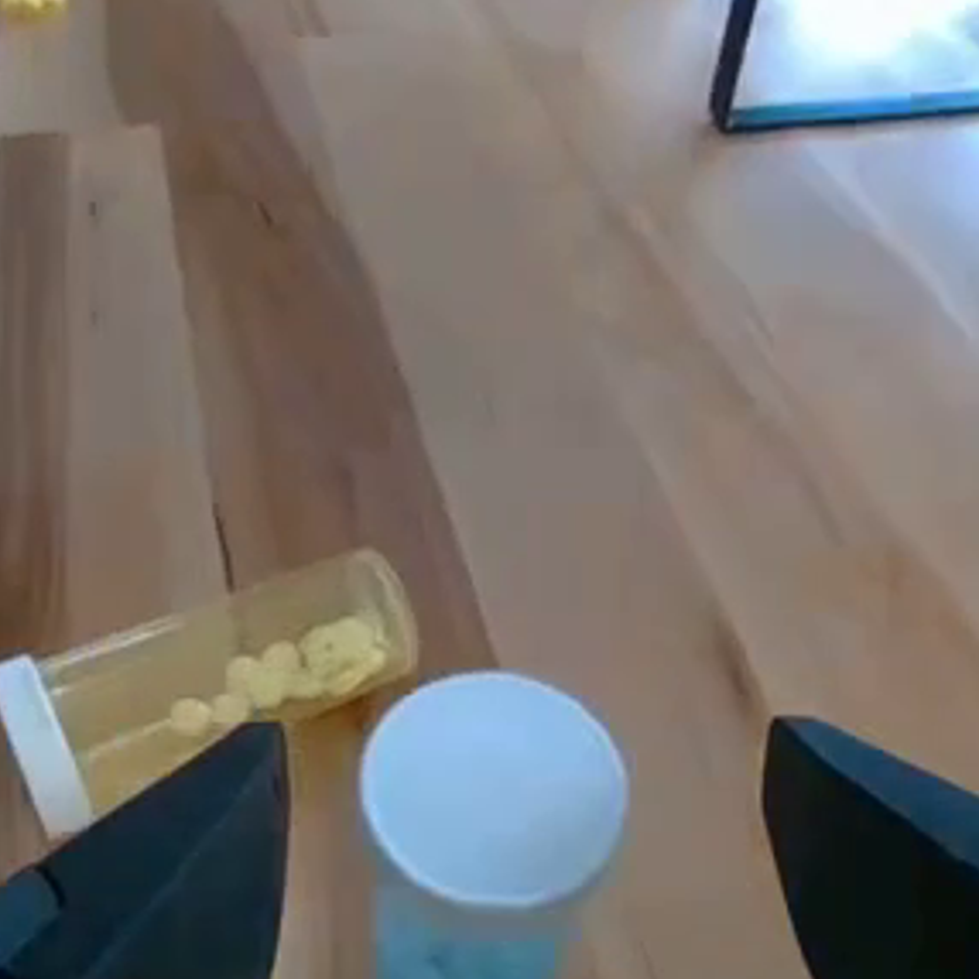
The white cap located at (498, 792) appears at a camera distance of 4.2 inches.
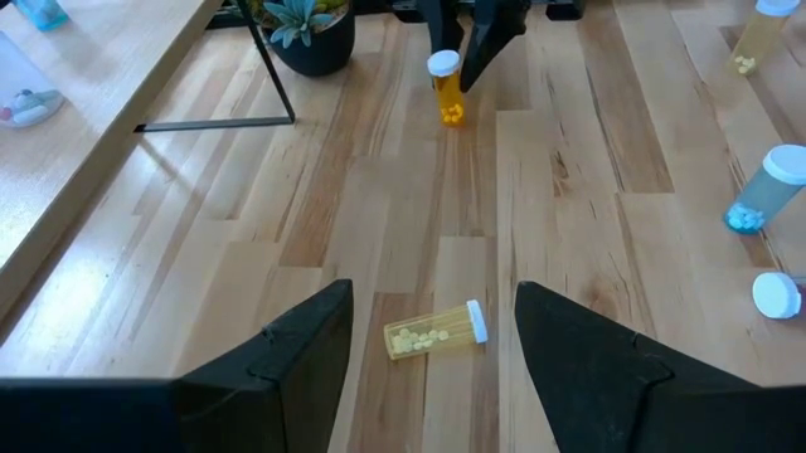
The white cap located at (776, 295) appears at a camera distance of 9.4 inches.
